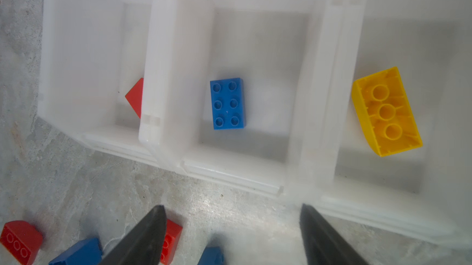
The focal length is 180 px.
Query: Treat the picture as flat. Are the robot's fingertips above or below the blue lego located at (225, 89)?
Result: Below.
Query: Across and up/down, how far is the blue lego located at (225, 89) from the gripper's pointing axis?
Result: Left 0.7 centimeters; up 2.3 centimeters.
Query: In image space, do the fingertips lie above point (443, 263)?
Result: Yes.
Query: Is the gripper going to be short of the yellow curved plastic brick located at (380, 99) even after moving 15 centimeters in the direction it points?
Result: No.
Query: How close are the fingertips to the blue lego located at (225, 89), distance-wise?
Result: 11.5 centimeters.
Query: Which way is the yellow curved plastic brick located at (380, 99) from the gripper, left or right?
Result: Right.
